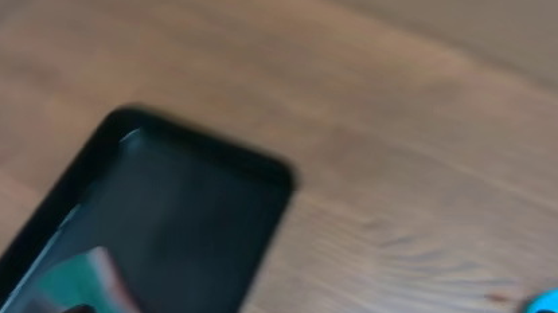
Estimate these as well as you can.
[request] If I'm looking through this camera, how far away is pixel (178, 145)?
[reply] 43.1 centimetres.
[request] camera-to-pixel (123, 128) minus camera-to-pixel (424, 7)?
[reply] -7.7 centimetres.
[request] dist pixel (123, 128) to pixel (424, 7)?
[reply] 35.7 centimetres.
